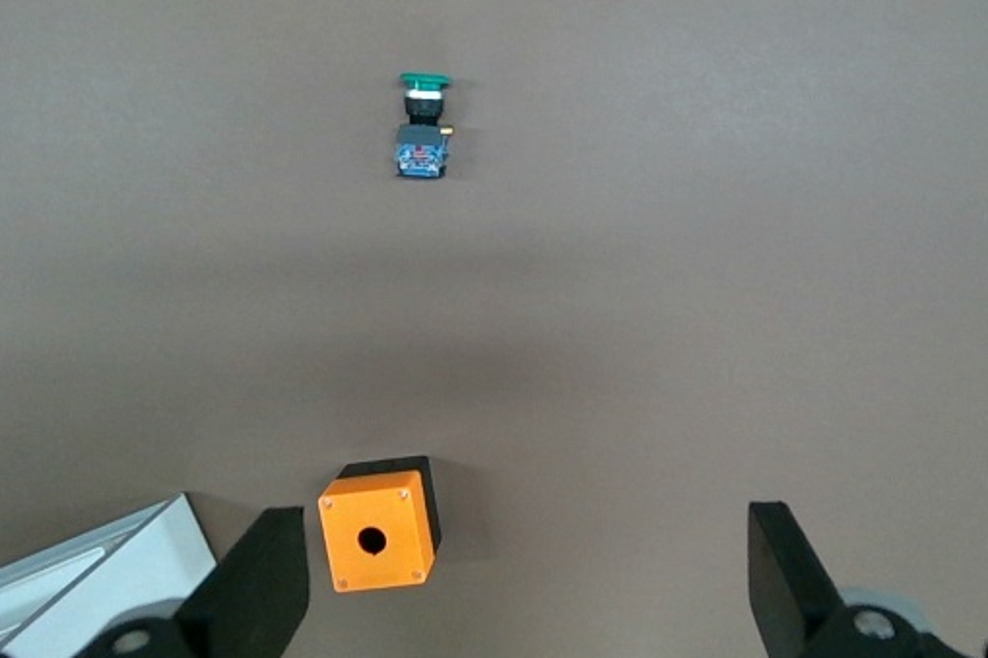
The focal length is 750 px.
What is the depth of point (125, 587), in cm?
52.1
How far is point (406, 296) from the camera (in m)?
0.607
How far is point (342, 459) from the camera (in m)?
0.624
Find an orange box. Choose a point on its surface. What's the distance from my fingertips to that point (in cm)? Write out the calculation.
Where the fingertips would meet: pixel (527, 515), depth ≈ 16.4 cm
Orange box: pixel (381, 519), depth ≈ 56.5 cm
Forward = object depth − fingertip depth = 56.5 − 16.4 = 40.1 cm
Right of the fingertips ≈ -13.7 cm
Down from the fingertips ≈ 15.0 cm
Distance = √(forward² + right² + down²) = √(40.1² + (-13.7)² + 15.0²) = 45.0 cm
